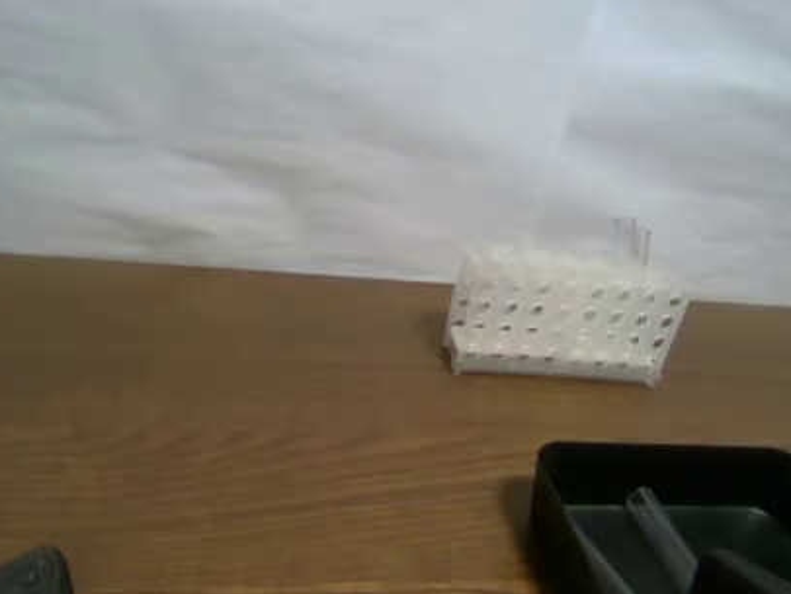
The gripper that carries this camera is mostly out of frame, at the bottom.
How long is a straight line from the fingertips to the black tray at pixel (750, 499)? In mm, please. Number only.
=> 386
